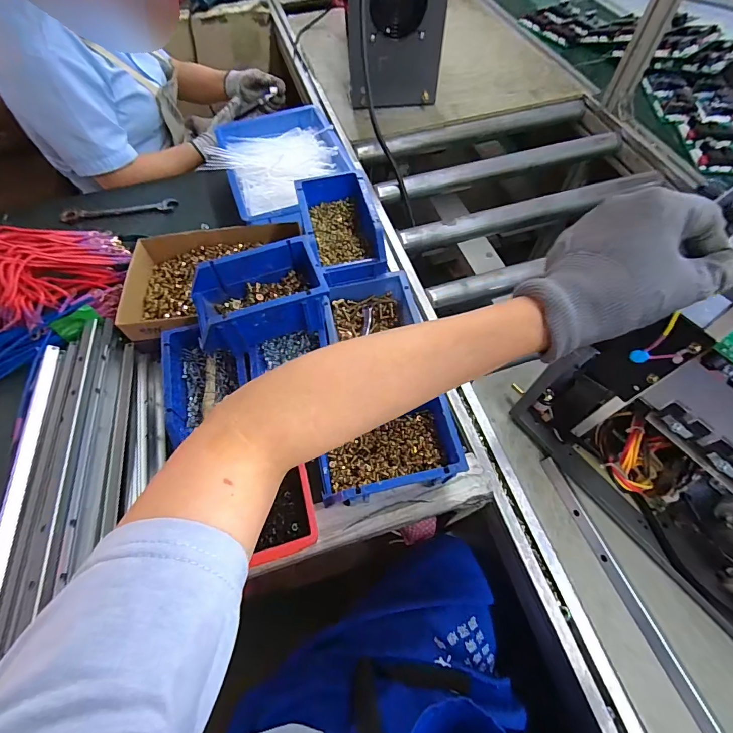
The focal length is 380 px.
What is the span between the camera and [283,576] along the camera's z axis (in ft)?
2.522

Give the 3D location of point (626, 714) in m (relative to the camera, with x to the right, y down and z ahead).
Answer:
(0.259, 0.346, 0.383)

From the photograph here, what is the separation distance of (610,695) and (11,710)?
0.501 metres

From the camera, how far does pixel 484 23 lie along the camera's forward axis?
114.1 cm

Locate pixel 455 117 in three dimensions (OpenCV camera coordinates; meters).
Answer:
(0.208, -0.581, 0.899)

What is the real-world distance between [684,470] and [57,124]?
1.152m

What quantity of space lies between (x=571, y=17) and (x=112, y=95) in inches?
48.31

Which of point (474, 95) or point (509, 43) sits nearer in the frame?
point (474, 95)

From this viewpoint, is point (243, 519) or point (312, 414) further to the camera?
point (312, 414)

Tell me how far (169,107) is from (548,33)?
3.436 ft

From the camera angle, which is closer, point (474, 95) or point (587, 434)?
point (587, 434)

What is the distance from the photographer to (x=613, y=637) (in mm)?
410

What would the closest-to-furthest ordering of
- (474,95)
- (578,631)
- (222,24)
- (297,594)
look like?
1. (578,631)
2. (297,594)
3. (474,95)
4. (222,24)

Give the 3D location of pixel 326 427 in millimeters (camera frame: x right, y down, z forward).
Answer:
(-24, 37, 235)

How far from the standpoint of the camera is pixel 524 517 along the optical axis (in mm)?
474

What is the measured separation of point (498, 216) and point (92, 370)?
2.399 feet

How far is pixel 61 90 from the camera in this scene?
692 mm

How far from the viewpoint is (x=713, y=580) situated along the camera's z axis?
433 mm

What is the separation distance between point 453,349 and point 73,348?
56.2 centimetres

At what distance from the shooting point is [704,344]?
306mm

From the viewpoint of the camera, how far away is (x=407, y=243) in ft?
2.412

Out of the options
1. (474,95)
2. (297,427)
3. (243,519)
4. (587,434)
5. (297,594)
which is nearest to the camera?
(243,519)

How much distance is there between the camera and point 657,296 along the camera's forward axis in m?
0.216
